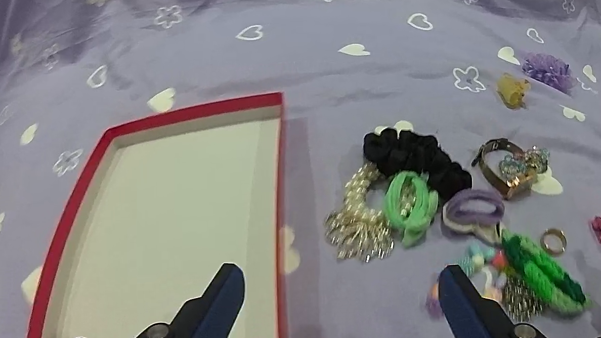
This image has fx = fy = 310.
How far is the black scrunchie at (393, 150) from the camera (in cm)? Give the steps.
Actual size ≈ 9.1 cm
Opposite edges: (364, 137), (472, 183)
Apparent size = √((472 − 364)² + (183 − 137)²) = 117 px
Depth = focal length × actual size ÷ apparent size = 310 × 9.1 ÷ 117 = 24.1 cm
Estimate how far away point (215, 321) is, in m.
0.084
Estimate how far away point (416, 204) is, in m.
0.215
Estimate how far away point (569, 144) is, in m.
0.270
